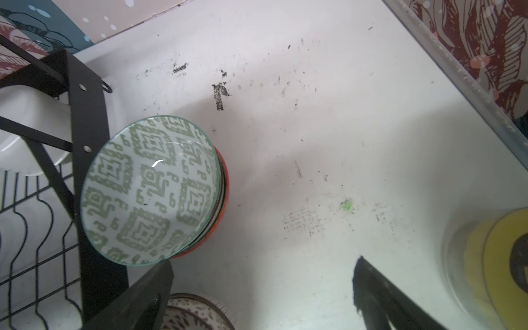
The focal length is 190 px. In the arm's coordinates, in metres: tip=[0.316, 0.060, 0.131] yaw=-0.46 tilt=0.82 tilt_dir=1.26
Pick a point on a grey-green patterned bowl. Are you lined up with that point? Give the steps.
Grey-green patterned bowl: at (151, 188)
Spot straight below the gripper: (278, 248)
Gap right in the picture ≈ -0.130 m
Gap up in the picture ≈ 0.057 m
Picture right, in the arm's axes = (cos(yaw), sin(yaw)) = (cos(-0.46), sin(-0.46)) = (0.896, -0.444)
Picture up, in the arm's axes = (-sin(yaw), cos(yaw)) = (0.444, 0.896)
Move = gap right × picture right + gap up × picture up = -0.130 × (0.896, -0.444) + 0.057 × (0.444, 0.896) = (-0.091, 0.109) m
Goal = tip + move = (0.316, 0.060) + (-0.091, 0.109) = (0.225, 0.169) m
Length of the move = √((-0.091)² + 0.109²) = 0.142 m
Lined up (within 0.02 m)? 0.142 ≥ 0.02, so no
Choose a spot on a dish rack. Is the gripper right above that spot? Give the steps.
Dish rack: at (85, 289)
Spot straight below the gripper: (278, 248)
Gap right in the picture ≈ -0.162 m
Gap up in the picture ≈ -0.027 m
Picture right, in the arm's axes = (cos(yaw), sin(yaw)) = (cos(-0.46), sin(-0.46)) = (0.896, -0.444)
Picture up, in the arm's axes = (-sin(yaw), cos(yaw)) = (0.444, 0.896)
Move = gap right × picture right + gap up × picture up = -0.162 × (0.896, -0.444) + (-0.027) × (0.444, 0.896) = (-0.157, 0.048) m
Goal = tip + move = (0.316, 0.060) + (-0.157, 0.048) = (0.159, 0.108) m
Length of the move = √((-0.157)² + 0.048²) = 0.164 m
Lined up (within 0.02 m)? 0.164 ≥ 0.02, so no
